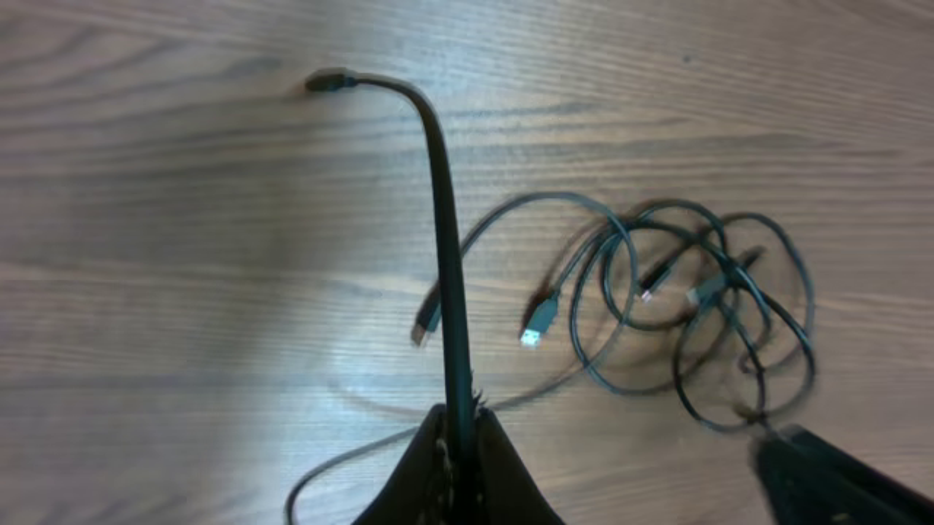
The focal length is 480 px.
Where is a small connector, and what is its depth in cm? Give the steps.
Position in the image: (543, 315)
Endpoints: (525, 344), (554, 297)
Span in pixels = √((554 − 525)² + (344 − 297)²) = 55 px
Real span ≈ 4.0 cm
Distance = focal length × real span ÷ span in pixels = 480 × 4.0 ÷ 55 = 34.9 cm
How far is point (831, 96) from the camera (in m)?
0.337
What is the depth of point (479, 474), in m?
0.067
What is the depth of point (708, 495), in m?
0.438
